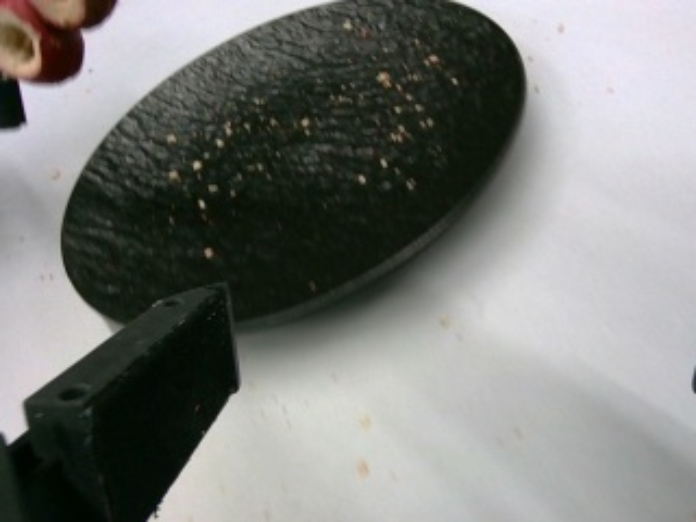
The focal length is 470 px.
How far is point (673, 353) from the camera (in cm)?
13.1
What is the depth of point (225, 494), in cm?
13.9
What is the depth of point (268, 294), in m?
0.15
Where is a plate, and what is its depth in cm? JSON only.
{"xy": [290, 164], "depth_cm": 21.1}
